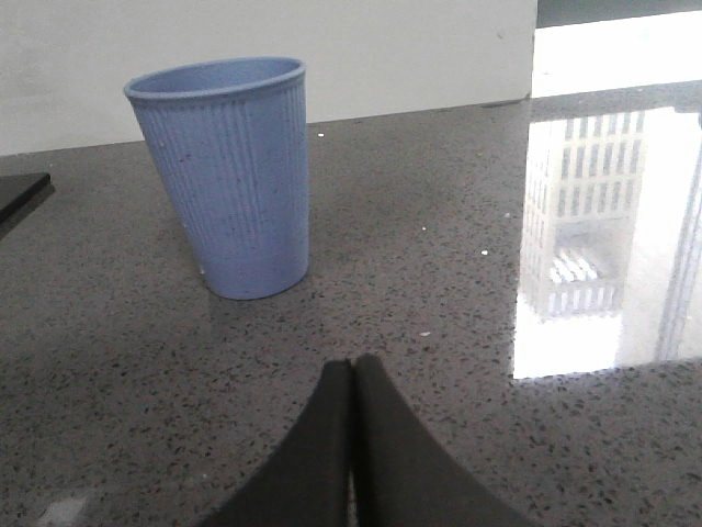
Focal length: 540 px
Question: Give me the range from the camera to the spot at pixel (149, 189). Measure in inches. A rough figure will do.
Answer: 17 inches

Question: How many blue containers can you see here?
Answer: Just one

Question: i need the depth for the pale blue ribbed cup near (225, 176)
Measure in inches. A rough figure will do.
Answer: 9 inches

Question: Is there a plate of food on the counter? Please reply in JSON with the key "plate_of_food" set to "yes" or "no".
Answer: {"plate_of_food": "no"}

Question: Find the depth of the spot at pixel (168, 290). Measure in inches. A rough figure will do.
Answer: 11 inches

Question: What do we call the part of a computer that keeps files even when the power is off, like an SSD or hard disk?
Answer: A storage drive

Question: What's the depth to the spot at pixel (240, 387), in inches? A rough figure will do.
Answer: 9 inches

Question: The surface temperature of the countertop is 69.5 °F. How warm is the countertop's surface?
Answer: The countertop's surface is at 69.5 °F.

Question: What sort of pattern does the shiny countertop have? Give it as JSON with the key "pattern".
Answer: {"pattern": "speckled"}

